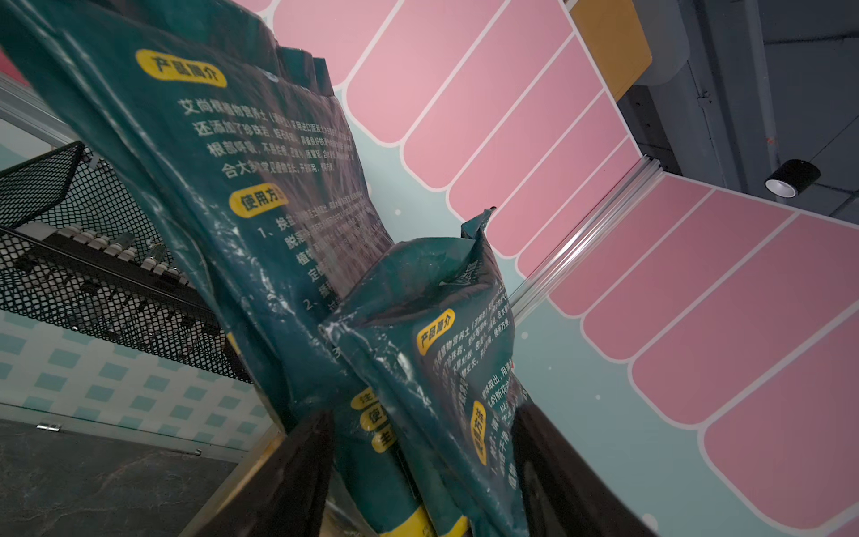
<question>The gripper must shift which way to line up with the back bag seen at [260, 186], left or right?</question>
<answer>For the back bag seen at [260, 186], it's left.</answer>
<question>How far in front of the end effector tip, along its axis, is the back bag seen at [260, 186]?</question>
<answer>The back bag seen at [260, 186]: 5.5 centimeters.</answer>
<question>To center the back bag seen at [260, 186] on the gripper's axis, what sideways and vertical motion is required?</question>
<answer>It's 6.5 centimeters left and 5.9 centimeters up in the gripper's frame.</answer>
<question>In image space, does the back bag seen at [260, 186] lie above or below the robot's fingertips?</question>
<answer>In the picture, the back bag seen at [260, 186] is above the robot's fingertips.</answer>
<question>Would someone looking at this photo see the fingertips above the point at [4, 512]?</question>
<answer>Yes.</answer>
